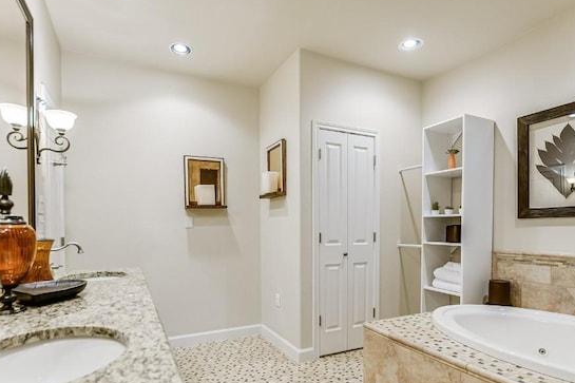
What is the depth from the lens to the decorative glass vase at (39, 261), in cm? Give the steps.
Edges: (38, 239), (38, 281)
Actual size across the line of sight: about 21.1 cm
Size in the image = 281 - 239 = 42 px
Focal length: about 330 px
Depth = focal length * actual size / size in the image = 330 * 21.1 / 42 = 165.8 cm
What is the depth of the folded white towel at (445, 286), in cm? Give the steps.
Edges: (431, 282), (461, 290)
Actual size across the line of sight: about 26.2 cm
Size in the image = sqrt((461 - 431)^2 + (290 - 282)^2) = 31 px
Depth = focal length * actual size / size in the image = 330 * 26.2 / 31 = 278.9 cm
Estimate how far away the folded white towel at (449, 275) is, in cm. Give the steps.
Edges: (433, 271), (462, 279)
Actual size across the line of sight: about 25.1 cm
Size in the image = sqrt((462 - 433)^2 + (279 - 271)^2) = 30 px
Depth = focal length * actual size / size in the image = 330 * 25.1 / 30 = 276.1 cm
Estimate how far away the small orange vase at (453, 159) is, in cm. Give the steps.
Edges: (452, 147), (452, 169)
Actual size across the line of sight: about 18.2 cm
Size in the image = 169 - 147 = 22 px
Depth = focal length * actual size / size in the image = 330 * 18.2 / 22 = 273.0 cm
